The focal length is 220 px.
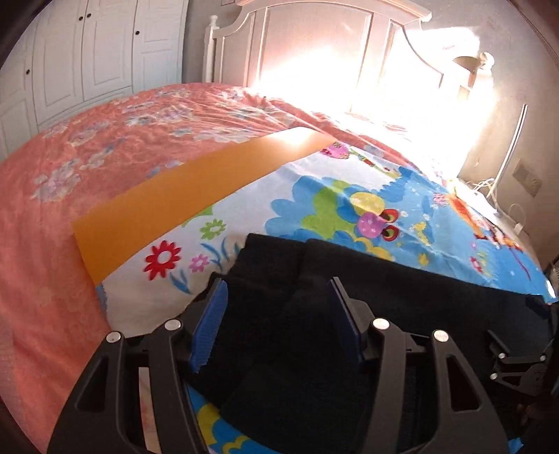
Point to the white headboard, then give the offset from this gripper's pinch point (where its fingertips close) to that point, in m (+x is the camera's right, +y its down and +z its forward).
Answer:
(314,45), offset (0.164, -0.874, 0.577)

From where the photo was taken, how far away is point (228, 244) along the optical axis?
0.224 meters

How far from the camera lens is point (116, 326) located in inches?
5.59

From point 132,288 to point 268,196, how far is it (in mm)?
204

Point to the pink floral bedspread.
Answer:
[87, 147]

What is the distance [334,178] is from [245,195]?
171mm

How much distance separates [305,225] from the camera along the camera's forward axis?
26.9cm

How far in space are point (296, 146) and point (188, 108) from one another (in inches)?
21.48

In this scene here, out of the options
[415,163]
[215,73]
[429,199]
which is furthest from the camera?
[215,73]

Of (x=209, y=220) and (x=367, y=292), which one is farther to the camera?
(x=209, y=220)

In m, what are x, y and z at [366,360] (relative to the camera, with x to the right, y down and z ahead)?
(0.030, 0.045, 0.060)

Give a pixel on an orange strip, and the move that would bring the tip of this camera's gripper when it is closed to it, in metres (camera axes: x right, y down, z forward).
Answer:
(182, 189), offset (-0.136, -0.093, 0.148)

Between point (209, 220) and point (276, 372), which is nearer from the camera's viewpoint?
point (276, 372)

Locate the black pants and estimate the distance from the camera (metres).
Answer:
[402, 304], 0.169 metres

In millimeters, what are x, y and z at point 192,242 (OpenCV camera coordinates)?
(-91, 13, 215)

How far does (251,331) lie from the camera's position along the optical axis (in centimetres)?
13.2

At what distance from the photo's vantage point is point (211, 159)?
0.353 m

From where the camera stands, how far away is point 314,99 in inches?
34.47

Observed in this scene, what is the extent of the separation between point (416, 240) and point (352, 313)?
0.258 metres

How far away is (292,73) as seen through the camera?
856 millimetres

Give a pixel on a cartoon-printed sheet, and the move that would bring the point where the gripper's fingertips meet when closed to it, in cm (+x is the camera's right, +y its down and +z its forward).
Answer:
(314,196), offset (5.3, -8.5, 18.4)

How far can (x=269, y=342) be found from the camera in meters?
0.125
